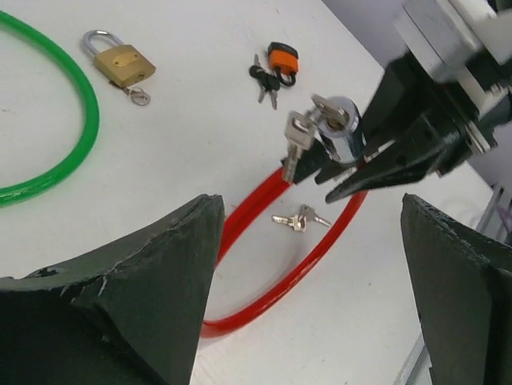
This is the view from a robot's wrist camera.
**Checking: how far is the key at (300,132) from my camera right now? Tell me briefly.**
The key at (300,132) appears at a camera distance of 7.8 in.

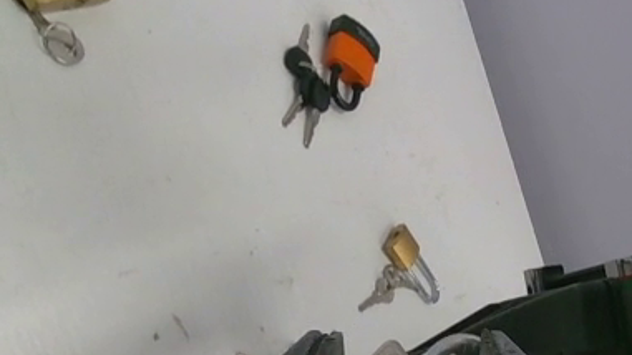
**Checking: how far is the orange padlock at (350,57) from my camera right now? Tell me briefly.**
The orange padlock at (350,57) appears at a camera distance of 19.7 in.

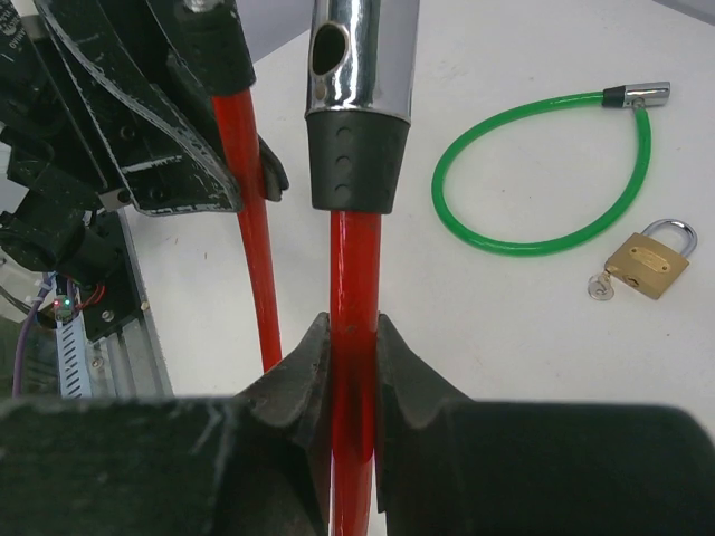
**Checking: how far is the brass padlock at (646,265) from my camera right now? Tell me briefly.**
The brass padlock at (646,265) appears at a camera distance of 13.9 in.

